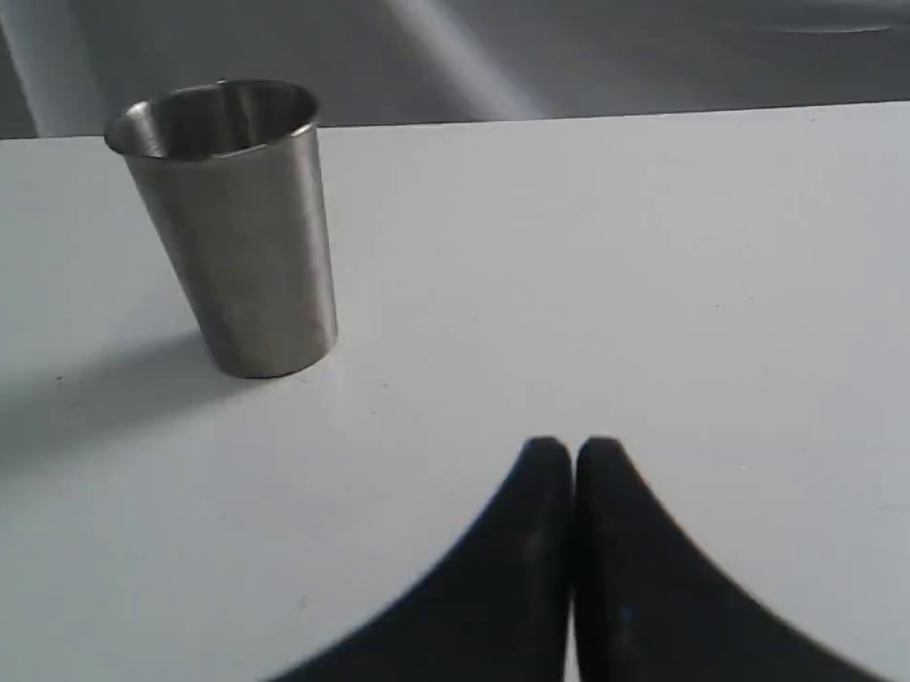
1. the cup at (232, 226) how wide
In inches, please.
About 2.9in.
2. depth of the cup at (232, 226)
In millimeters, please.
About 358mm from the camera.
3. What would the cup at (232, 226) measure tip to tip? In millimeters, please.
141mm or so.
